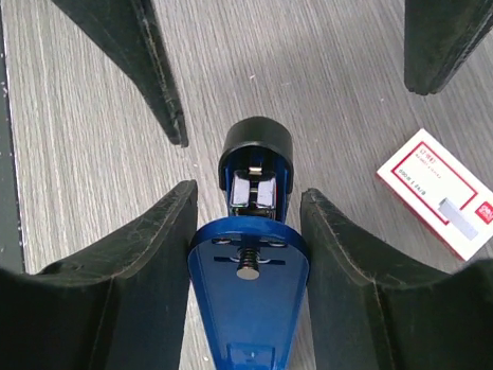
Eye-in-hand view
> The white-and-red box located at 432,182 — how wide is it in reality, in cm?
About 3.9 cm.
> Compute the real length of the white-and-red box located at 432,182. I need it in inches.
About 2.7 in.
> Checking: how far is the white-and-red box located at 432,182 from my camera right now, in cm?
About 23.6 cm.
